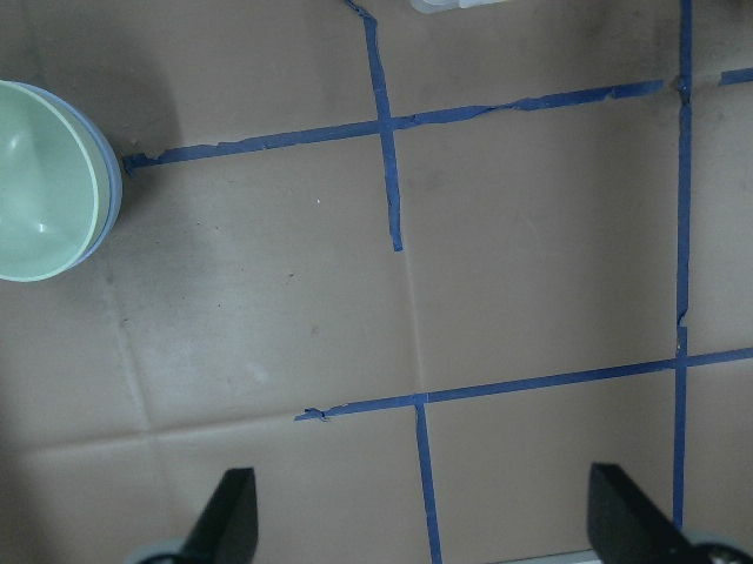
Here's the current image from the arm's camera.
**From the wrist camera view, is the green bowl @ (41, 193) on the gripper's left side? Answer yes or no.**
Yes.

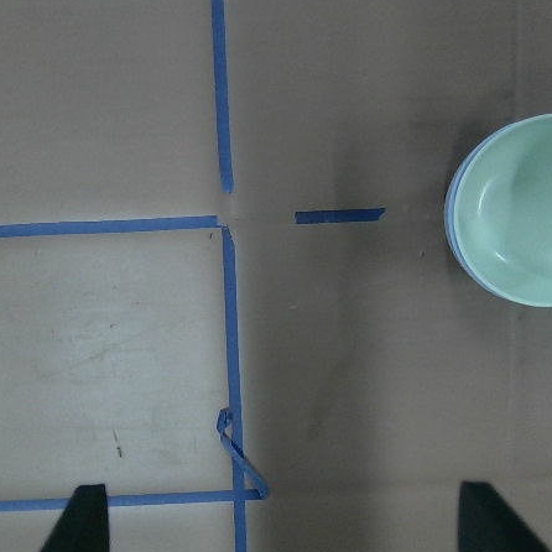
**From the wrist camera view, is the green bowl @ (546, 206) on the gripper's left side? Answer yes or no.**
No.

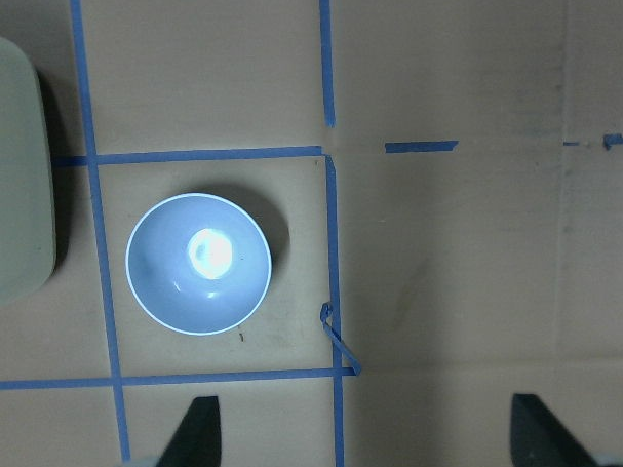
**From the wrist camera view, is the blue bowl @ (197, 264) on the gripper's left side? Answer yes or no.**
Yes.

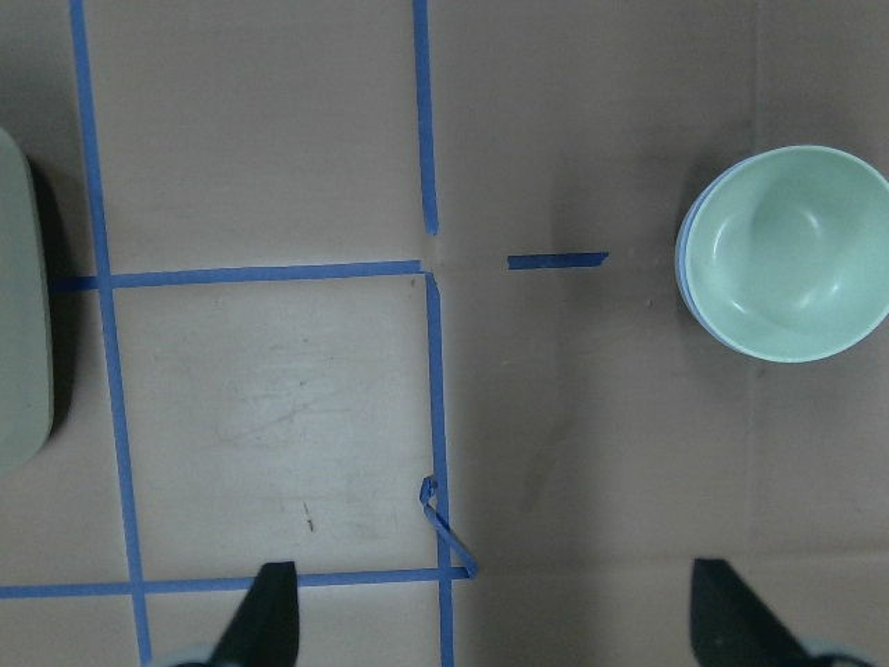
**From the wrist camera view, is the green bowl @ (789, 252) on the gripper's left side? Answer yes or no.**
No.

